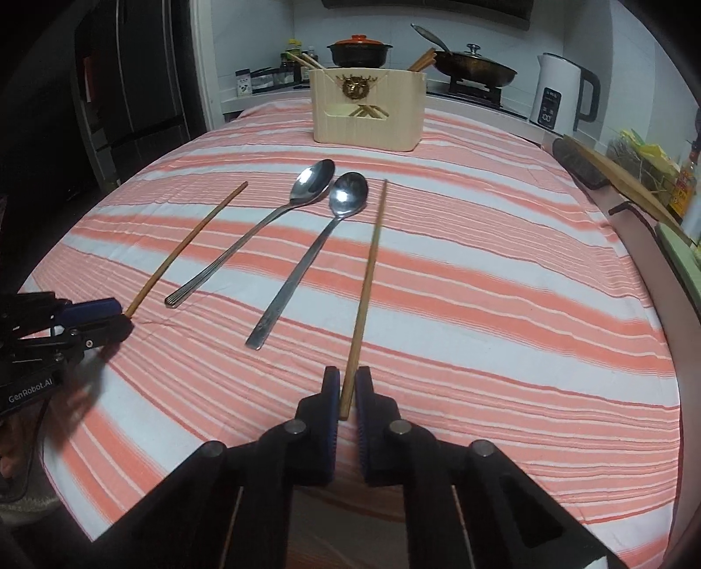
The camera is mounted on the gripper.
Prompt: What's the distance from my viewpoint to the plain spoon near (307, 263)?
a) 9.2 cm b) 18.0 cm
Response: b) 18.0 cm

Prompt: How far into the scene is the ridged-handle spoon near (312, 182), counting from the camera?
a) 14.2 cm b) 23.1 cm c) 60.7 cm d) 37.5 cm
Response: b) 23.1 cm

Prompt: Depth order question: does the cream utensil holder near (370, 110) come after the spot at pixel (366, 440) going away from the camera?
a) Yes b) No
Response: a) Yes

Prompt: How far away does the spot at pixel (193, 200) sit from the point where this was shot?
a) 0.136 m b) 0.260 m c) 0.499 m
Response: b) 0.260 m

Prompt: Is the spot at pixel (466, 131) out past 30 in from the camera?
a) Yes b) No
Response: b) No

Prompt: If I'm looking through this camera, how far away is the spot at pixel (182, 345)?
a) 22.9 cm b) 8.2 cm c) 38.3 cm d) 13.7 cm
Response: d) 13.7 cm

